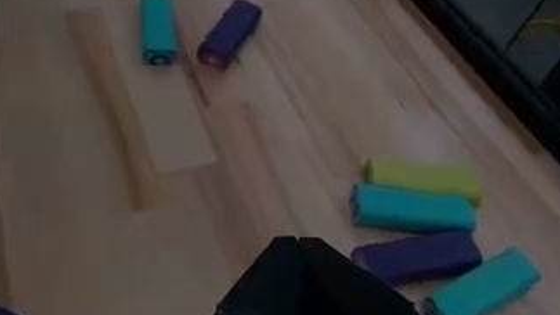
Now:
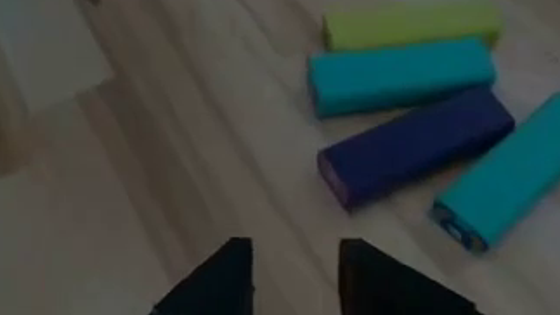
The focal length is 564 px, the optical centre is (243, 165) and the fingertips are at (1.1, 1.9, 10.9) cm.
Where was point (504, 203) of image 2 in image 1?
[469, 308]
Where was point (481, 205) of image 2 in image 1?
[455, 306]
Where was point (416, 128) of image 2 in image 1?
[419, 248]
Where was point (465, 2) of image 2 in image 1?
[461, 172]
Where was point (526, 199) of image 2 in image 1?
[483, 309]
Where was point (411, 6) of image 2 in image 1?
[427, 166]
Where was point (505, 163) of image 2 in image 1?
[473, 284]
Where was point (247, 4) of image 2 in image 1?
[314, 135]
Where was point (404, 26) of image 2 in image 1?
[421, 179]
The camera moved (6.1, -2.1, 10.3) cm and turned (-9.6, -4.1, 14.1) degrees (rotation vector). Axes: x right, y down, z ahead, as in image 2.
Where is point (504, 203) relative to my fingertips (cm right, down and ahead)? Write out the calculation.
Same point in image 1: (469, 308)
Lens distortion: small
Without the rotation = (469, 308) rotated by (9.6, 4.1, -14.1) degrees = (529, 150)
Parallax in y = 150 − 203 = -53 px
Pixels from centre = 150 − 165 = -15 px
Depth = (focal length × move down − pixels from centre × move ahead) ÷ parallax = (564 × (-2.1) − (-15) × 10.3) ÷ (-53) = (-1184.4 − (-154.5)) ÷ (-53) = -1029.9 ÷ (-53) = 19.4 cm
Right of the camera = (x − centre x) × depth ÷ focal length = (504 − 243) × 19.4 ÷ 564 = 9.0 cm
Down from the camera = (y − centre y) × depth ÷ focal length = (203 − 165) × 19.4 ÷ 564 = 1.3 cm
Offset = (right, down, depth) − fingertips = (9.0, 1.3, 19.4) − (1.1, 1.9, 10.9) = (7.9, -0.6, 8.5) cm
Would the fingertips close on that exact spot? no
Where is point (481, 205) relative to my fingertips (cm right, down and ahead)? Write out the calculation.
Same point in image 1: (455, 306)
Lens distortion: small
Without the rotation = (455, 306) rotated by (9.6, 4.1, -14.1) degrees = (514, 152)
Parallax in y = 152 − 205 = -53 px
Pixels from centre = 152 − 165 = -13 px
Depth = (focal length × move down − pixels from centre × move ahead) ÷ parallax = (564 × (-2.1) − (-13) × 10.3) ÷ (-53) = (-1184.4 − (-133.9)) ÷ (-53) = -1050.5 ÷ (-53) = 19.8 cm
Right of the camera = (x − centre x) × depth ÷ focal length = (481 − 243) × 19.8 ÷ 564 = 8.4 cm
Down from the camera = (y − centre y) × depth ÷ focal length = (205 − 165) × 19.8 ÷ 564 = 1.4 cm
Offset = (right, down, depth) − fingertips = (8.4, 1.4, 19.8) − (1.1, 1.9, 10.9) = (7.3, -0.5, 8.9) cm
Would the fingertips close on that exact spot? no
